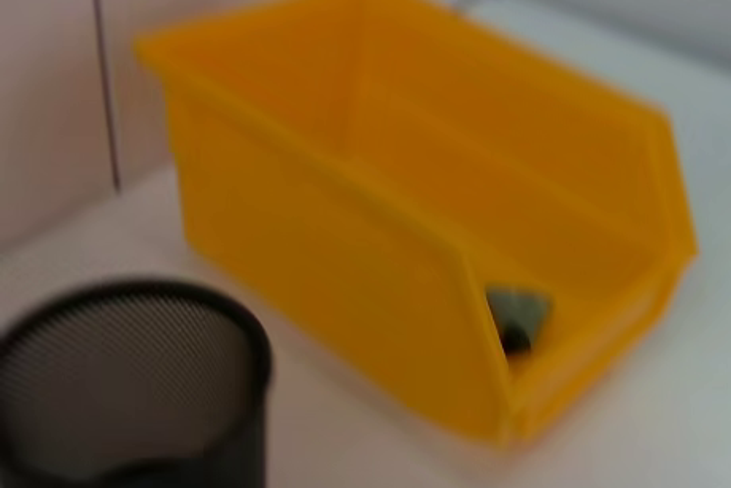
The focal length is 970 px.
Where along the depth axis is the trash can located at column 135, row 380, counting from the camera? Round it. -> approx. 0.34 meters
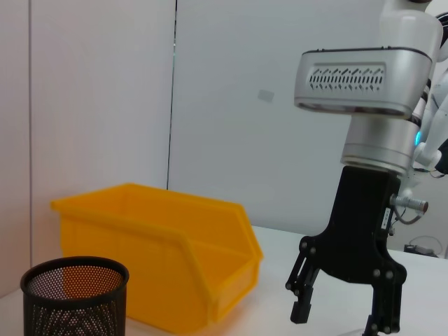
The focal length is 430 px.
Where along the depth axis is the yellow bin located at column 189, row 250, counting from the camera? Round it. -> approx. 0.42 meters
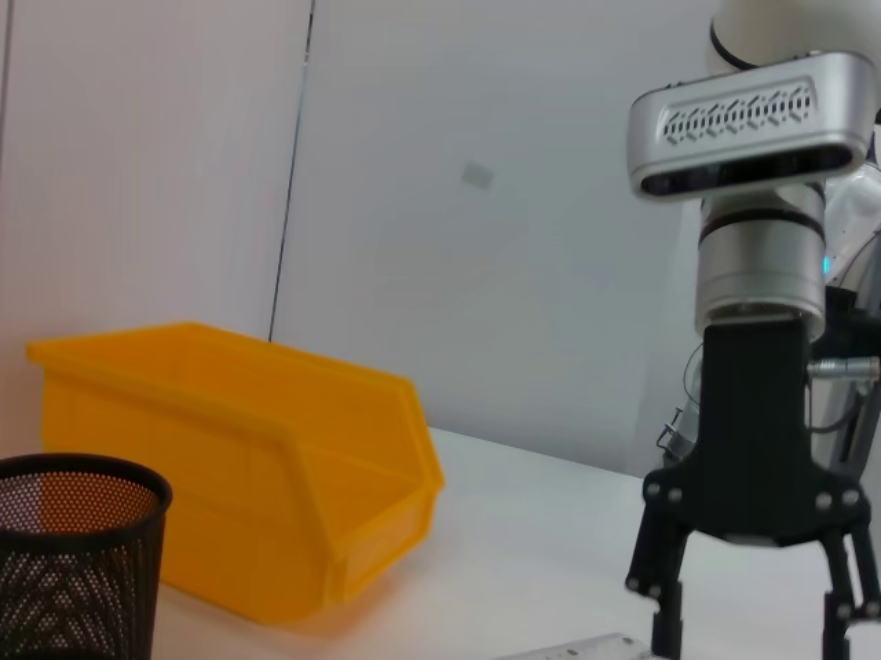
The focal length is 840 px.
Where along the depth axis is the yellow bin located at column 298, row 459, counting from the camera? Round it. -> approx. 0.42 meters
